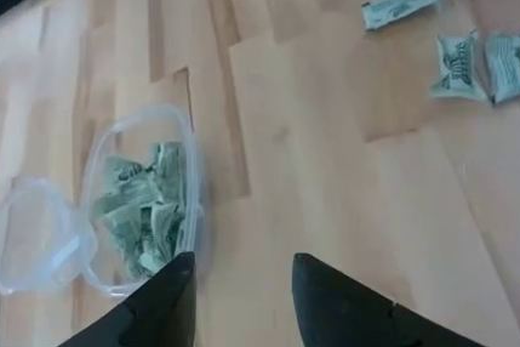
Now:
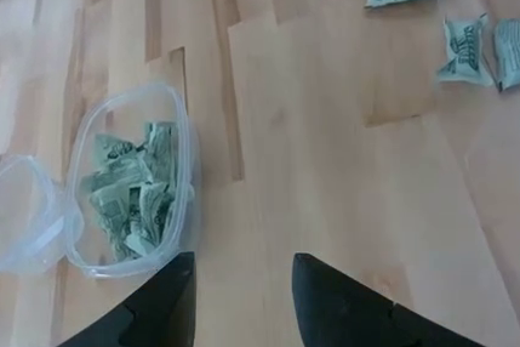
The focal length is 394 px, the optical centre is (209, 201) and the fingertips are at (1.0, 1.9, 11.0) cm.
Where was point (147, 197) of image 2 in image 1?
[158, 217]
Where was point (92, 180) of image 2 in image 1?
[104, 201]
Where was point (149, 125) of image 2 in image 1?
[157, 146]
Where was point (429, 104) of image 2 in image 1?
[426, 119]
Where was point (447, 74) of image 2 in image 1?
[442, 90]
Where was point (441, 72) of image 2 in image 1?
[436, 87]
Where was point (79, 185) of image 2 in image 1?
[92, 206]
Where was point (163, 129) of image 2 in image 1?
[170, 150]
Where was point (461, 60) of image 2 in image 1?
[454, 75]
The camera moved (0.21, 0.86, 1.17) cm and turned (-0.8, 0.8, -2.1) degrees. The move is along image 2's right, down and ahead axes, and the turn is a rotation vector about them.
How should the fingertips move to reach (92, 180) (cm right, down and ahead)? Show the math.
In image 1: (104, 201)
Lens distortion: small
With the camera's turn undone = (104, 201) rotated by (0.8, -0.8, 2.1) degrees = (98, 192)
Disparity in y = 192 - 180 = 12 px
Pixels from centre = 192 - 201 = -9 px
Depth = (focal length * move down - pixels from centre * move ahead) / disparity = (394 * 0.86 - (-9) * 1.17) / 12 = (338.84 - (-10.53)) / 12 = 349.37 / 12 = 29.1 cm
Right of the camera = (x - centre x) * depth / focal length = (92 - 209) * 29.1 / 394 = -8.6 cm
Down from the camera = (y - centre y) * depth / focal length = (180 - 201) * 29.1 / 394 = -1.6 cm
Offset = (right, down, depth) - fingertips = (-8.6, -1.6, 29.1) - (1.0, 1.9, 11.0) = (-9.6, -3.5, 18.1) cm
Would the fingertips close on that exact spot? no
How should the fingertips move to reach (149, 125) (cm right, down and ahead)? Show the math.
In image 1: (157, 146)
Lens distortion: small
With the camera's turn undone = (157, 146) rotated by (0.8, -0.8, 2.1) degrees = (153, 138)
Disparity in y = 138 - 125 = 13 px
Pixels from centre = 138 - 201 = -63 px
Depth = (focal length * move down - pixels from centre * move ahead) / disparity = (394 * 0.86 - (-63) * 1.17) / 13 = (338.84 - (-73.71)) / 13 = 412.55 / 13 = 31.7 cm
Right of the camera = (x - centre x) * depth / focal length = (149 - 209) * 31.7 / 394 = -4.8 cm
Down from the camera = (y - centre y) * depth / focal length = (125 - 201) * 31.7 / 394 = -6.1 cm
Offset = (right, down, depth) - fingertips = (-4.8, -6.1, 31.7) - (1.0, 1.9, 11.0) = (-5.8, -8.0, 20.7) cm
Would the fingertips close on that exact spot? no
